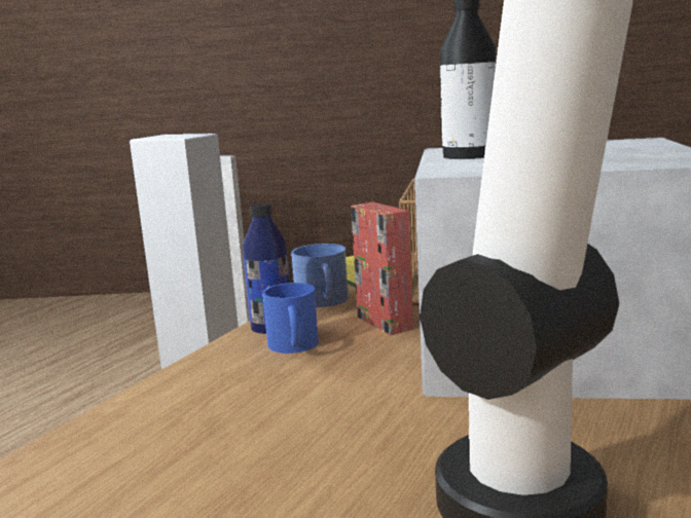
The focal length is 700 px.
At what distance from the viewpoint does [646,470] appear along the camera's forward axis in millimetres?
613

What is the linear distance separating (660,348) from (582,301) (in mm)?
281

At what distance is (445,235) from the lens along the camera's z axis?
0.73 metres

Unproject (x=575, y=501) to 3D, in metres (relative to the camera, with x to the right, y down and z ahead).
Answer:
(0.170, 0.179, 0.519)

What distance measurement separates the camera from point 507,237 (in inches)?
18.91

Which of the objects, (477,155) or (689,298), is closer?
(689,298)

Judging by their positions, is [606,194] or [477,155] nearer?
[606,194]

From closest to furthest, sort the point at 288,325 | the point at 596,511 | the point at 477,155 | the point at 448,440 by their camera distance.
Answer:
the point at 596,511 → the point at 448,440 → the point at 477,155 → the point at 288,325

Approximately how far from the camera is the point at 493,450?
533 millimetres

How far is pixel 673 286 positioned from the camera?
706 mm

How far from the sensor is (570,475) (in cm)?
55.2

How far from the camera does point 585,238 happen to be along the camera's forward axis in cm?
48.9

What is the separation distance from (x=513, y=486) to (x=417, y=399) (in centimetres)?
24.5

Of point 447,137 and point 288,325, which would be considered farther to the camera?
point 288,325

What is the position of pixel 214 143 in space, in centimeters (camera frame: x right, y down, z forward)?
(-43.3, -38.2, 230.9)

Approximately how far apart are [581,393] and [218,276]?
176.6 centimetres

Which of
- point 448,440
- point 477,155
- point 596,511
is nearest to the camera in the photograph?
point 596,511

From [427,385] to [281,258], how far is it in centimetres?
30.9

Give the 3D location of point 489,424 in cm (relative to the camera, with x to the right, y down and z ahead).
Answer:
(10.9, 12.5, 52.9)

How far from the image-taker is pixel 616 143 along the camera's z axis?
2.964 feet

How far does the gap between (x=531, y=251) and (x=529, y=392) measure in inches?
4.22

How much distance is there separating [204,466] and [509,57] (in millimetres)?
457

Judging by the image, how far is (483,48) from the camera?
81.1cm
